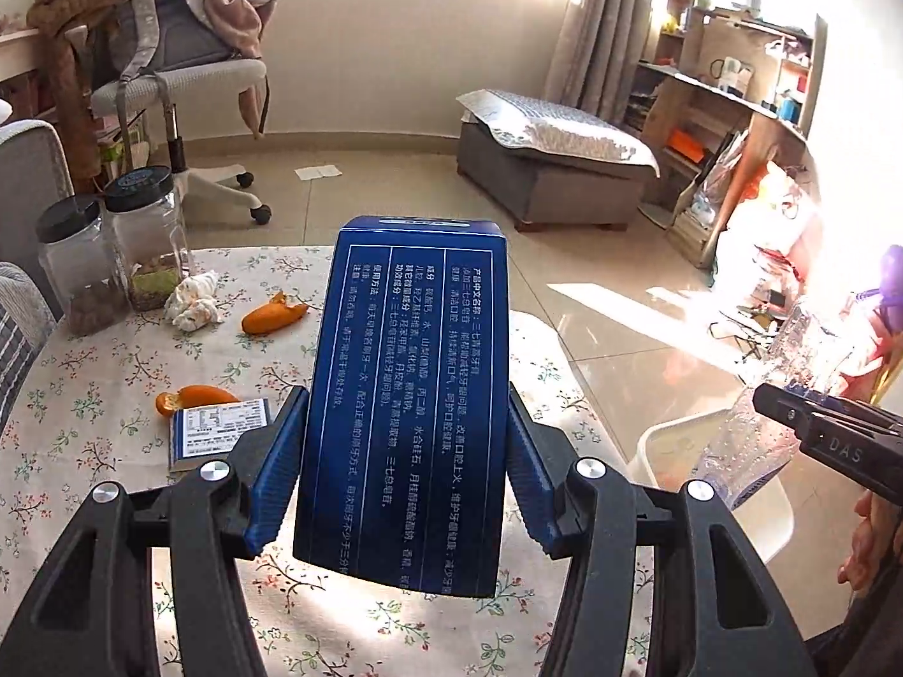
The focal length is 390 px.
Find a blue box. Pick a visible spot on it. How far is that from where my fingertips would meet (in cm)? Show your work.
Where the fingertips would meet: at (402, 400), depth: about 13.1 cm
Blue box: at (404, 443), depth: about 9.8 cm
Ahead = object depth - fingertip depth = 9.8 - 13.1 = -3.3 cm
Right of the fingertips: about 0.1 cm
Down from the fingertips: about 0.3 cm
Total distance = sqrt(ahead^2 + right^2 + down^2) = sqrt((-3.3)^2 + 0.1^2 + 0.3^2) = 3.3 cm
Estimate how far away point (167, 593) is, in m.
0.192
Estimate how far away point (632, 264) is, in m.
1.177
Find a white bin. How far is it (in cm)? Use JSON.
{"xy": [670, 449], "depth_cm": 37.2}
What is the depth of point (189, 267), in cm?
46.4
